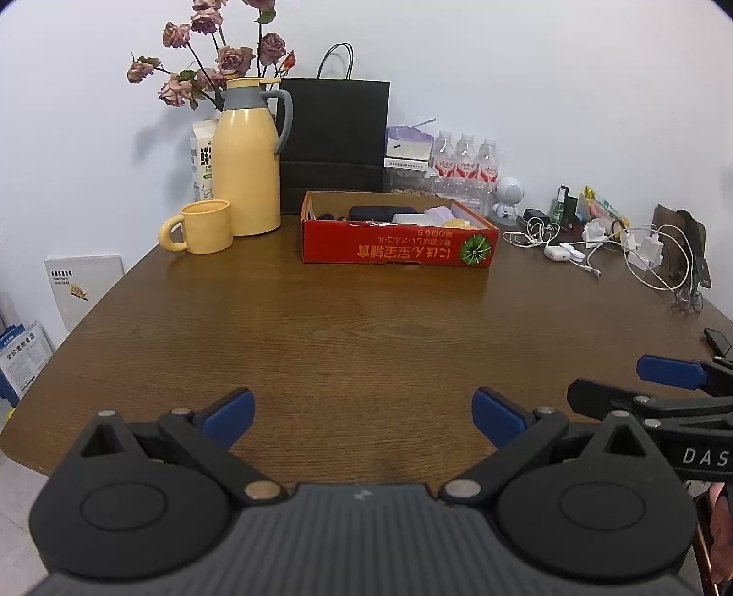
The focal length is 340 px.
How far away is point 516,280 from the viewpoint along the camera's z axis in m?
0.54

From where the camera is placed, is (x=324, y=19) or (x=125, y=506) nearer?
(x=125, y=506)

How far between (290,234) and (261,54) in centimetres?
38.5

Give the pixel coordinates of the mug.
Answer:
(199, 228)

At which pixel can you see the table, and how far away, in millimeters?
[321, 321], 401 millimeters

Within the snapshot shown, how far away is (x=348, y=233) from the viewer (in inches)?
20.15

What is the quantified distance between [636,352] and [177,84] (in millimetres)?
929

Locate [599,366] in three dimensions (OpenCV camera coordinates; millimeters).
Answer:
(296, 77, 349)

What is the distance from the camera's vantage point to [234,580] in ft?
0.12

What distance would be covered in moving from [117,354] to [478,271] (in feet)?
1.79

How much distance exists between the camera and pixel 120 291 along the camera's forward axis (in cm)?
42.9

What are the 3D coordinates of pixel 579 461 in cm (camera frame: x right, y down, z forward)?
(4.9, 3.6, 6.0)

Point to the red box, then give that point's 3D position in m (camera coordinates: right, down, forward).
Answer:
(399, 245), at (0.057, -0.093, 0.533)

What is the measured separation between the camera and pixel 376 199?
0.71 metres

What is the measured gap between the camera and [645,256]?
0.69 metres

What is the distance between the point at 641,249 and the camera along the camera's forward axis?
69.5 centimetres

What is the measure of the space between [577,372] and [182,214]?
63.4 cm

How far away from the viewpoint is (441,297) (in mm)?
471

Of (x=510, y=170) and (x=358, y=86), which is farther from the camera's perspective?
(x=510, y=170)
